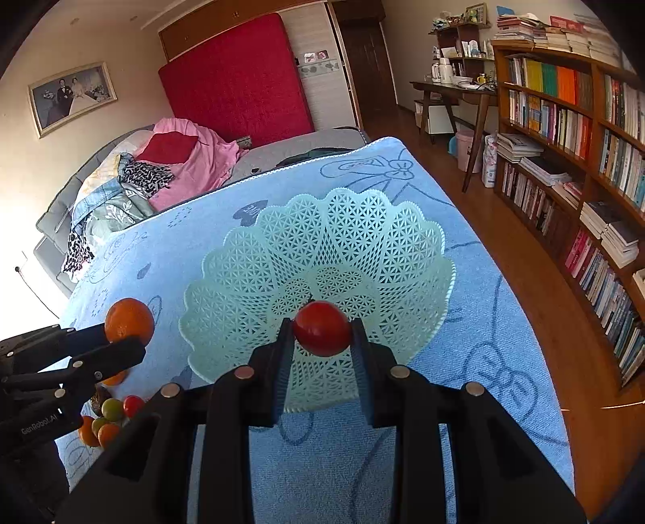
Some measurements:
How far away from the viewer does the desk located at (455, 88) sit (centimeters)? Roughly 118.3 cm
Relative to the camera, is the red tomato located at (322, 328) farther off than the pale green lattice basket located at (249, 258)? Nope
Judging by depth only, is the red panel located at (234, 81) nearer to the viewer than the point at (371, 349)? Nope
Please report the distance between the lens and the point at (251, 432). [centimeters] Roughly 15.4 cm
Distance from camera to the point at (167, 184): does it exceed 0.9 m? Yep
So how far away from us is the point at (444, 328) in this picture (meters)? Roughly 0.176 m
